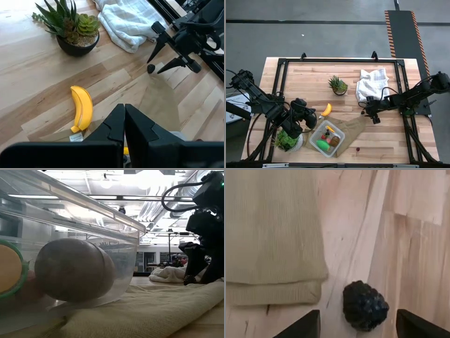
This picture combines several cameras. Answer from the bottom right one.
Laterally, the folded brown bag @ (232, 226) lies away from the gripper tips by 7.5 cm to the left.
As shown by the wrist cam, the gripper reaches the folded brown bag @ (232, 226) in aim by moving up.
Along the gripper's pointing direction, the folded brown bag @ (232, 226) lies ahead of the fingertips by 2.7 cm.
Along the gripper's own axes, the small berry @ (366, 306) is offset from the fingertips by 0.2 cm to the right, 1.0 cm up and 0.5 cm back.
